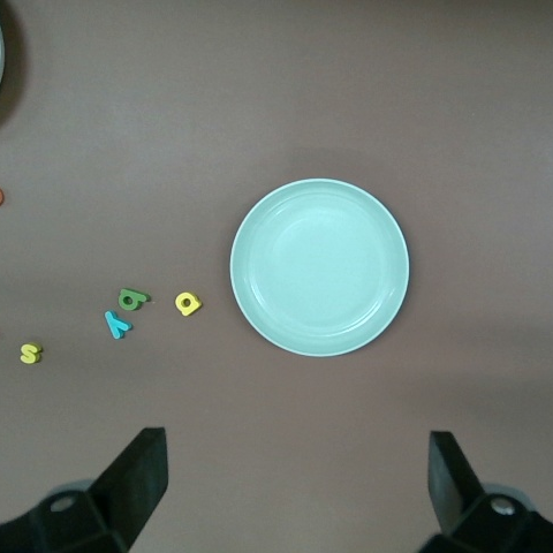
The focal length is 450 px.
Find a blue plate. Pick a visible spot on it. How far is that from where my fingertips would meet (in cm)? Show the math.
Where the fingertips would meet: pixel (301, 440), depth ≈ 16.4 cm
Blue plate: pixel (322, 265), depth ≈ 51.2 cm
Forward = object depth − fingertip depth = 51.2 − 16.4 = 34.8 cm
Right of the fingertips ≈ 0.0 cm
Down from the fingertips ≈ -7.4 cm
Total distance = √(forward² + right² + down²) = √(34.8² + 0.0² + (-7.4)²) = 35.6 cm
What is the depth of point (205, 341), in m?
0.538
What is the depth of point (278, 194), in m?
0.483
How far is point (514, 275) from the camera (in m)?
0.508
